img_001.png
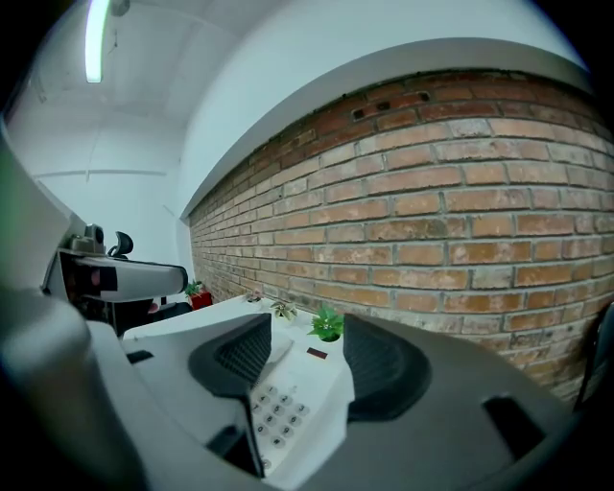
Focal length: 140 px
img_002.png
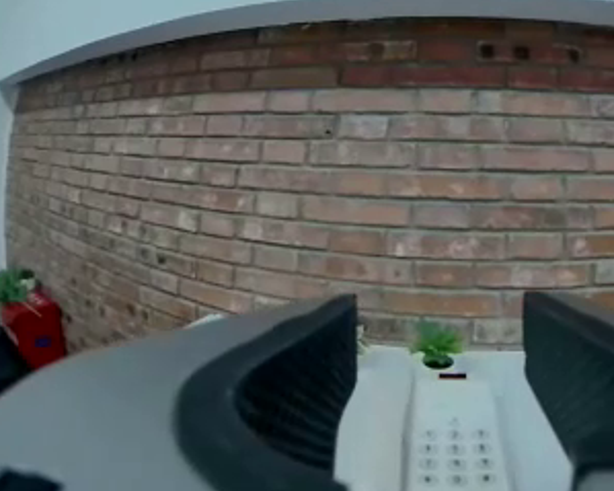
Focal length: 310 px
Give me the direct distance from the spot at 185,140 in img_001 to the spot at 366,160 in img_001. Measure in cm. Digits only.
247.3
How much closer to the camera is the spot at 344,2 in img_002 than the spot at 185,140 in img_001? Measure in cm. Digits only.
96.0
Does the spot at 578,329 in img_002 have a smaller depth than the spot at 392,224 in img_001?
Yes.
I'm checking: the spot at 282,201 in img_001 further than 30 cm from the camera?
Yes.
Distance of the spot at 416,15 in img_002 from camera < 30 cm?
No.
